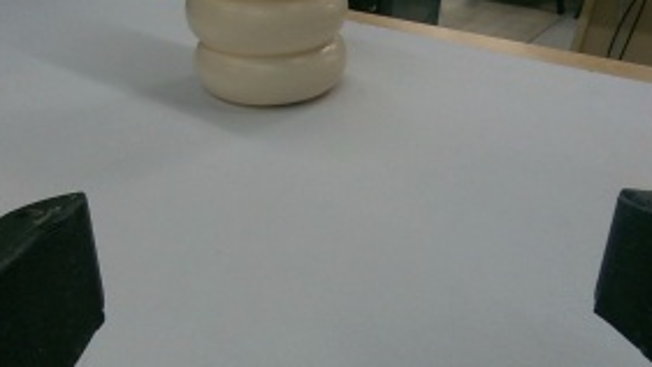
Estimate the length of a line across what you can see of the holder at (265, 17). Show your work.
Actual size ≈ 9.4 cm
Edges: (189, 23), (342, 23)
Apparent size = 342 − 189 = 153 px
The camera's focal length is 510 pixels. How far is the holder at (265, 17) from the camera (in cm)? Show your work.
Distance = focal length × actual size ÷ apparent size = 510 × 9.4 ÷ 153 = 31.3 cm
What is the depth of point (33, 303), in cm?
6.9
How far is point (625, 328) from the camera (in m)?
0.087
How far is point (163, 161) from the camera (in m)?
0.272
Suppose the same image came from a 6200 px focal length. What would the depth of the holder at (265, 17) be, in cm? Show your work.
Distance = focal length × actual size ÷ apparent size = 6200 × 9.4 ÷ 153 = 380.9 cm
